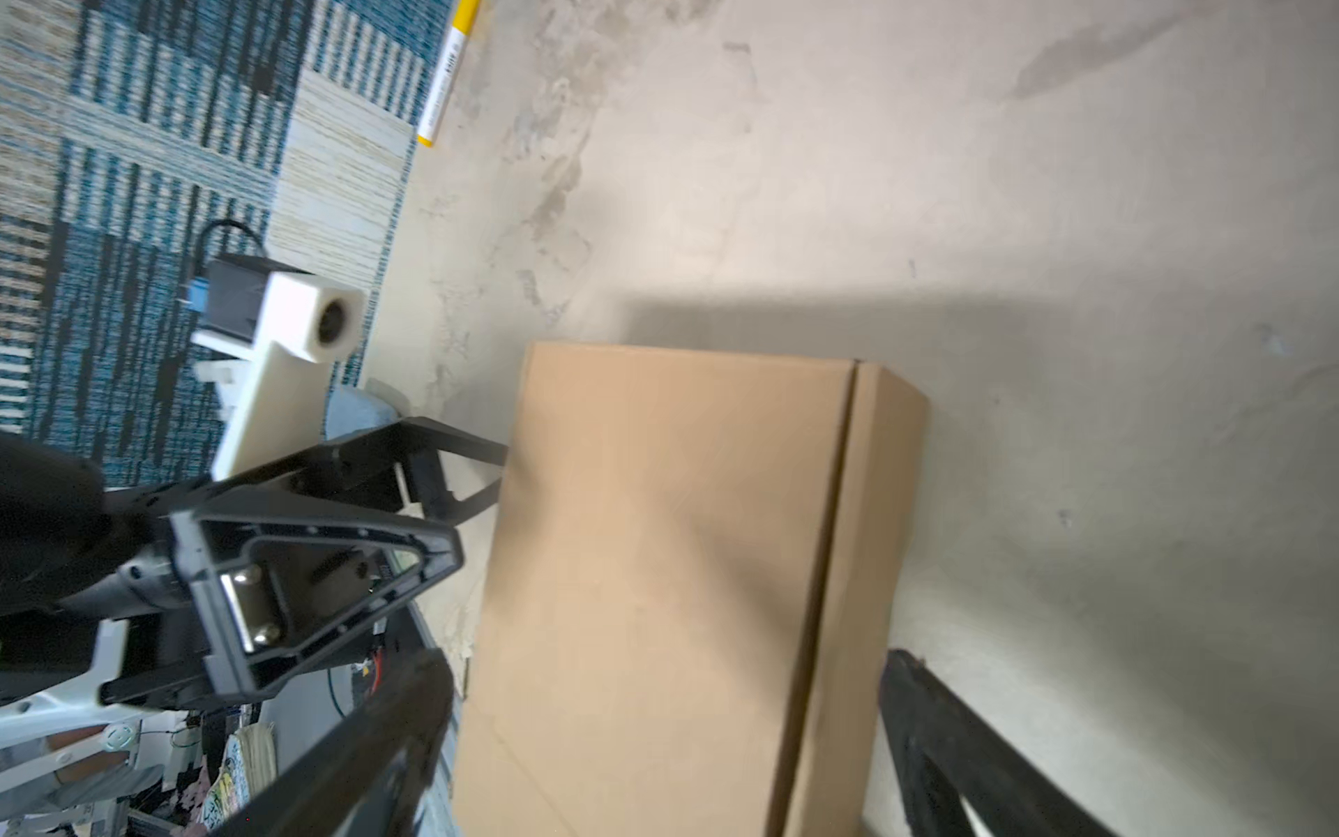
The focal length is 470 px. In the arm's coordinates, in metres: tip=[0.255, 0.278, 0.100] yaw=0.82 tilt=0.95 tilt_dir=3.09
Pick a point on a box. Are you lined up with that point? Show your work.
Box: at (704, 515)
Going straight down, the gripper lands at: (754, 651)
Offset right in the image: about -0.014 m
Offset up in the image: about 0.032 m
Image right, in the arm's axes = (cos(yaw), sin(yaw)) = (cos(0.82), sin(0.82)) = (0.682, 0.731)
Image up, in the arm's axes = (-sin(yaw), cos(yaw)) = (-0.731, 0.682)
Move = offset right * image right + offset up * image up = -0.014 * (0.682, 0.731) + 0.032 * (-0.731, 0.682) = (-0.033, 0.012) m
New position = tip + move = (0.255, 0.278) + (-0.033, 0.012) = (0.222, 0.290) m
Length of the move = sqrt((-0.033)^2 + 0.012^2) = 0.035 m
Lined up (within 0.02 m)? 0.035 >= 0.02, so no
